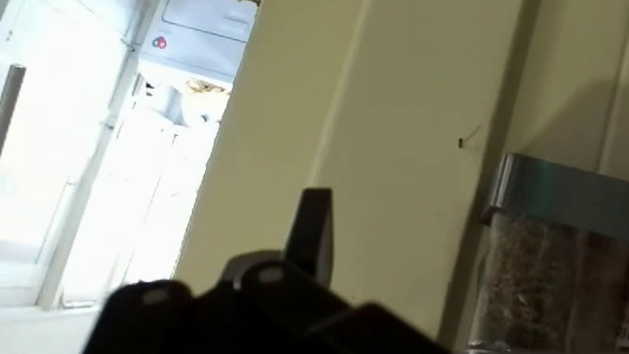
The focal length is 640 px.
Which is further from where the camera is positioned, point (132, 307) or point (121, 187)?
point (121, 187)

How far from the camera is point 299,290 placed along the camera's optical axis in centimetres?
11.3

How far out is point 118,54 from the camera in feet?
11.078

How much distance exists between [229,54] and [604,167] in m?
3.107

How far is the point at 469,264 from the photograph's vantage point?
0.338 meters

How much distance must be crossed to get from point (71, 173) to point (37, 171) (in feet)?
0.844

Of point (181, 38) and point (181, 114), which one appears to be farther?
point (181, 114)

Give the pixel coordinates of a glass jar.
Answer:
[528,281]

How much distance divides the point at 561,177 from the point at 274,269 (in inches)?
7.32

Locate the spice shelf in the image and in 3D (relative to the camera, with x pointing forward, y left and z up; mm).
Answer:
(584, 200), at (261, -114, -10)

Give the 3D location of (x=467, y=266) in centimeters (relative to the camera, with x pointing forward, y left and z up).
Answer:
(33.7, -8.2, -4.8)

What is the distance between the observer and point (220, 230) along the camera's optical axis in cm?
49.6

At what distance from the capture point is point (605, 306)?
0.295m

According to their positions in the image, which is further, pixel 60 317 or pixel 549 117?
pixel 60 317

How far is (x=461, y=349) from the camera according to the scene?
13.05 inches

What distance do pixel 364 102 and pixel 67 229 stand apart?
3.208 m

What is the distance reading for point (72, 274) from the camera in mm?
3429

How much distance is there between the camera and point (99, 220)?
138.55 inches

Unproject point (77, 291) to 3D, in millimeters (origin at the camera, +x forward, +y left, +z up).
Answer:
(3505, 1218, -591)
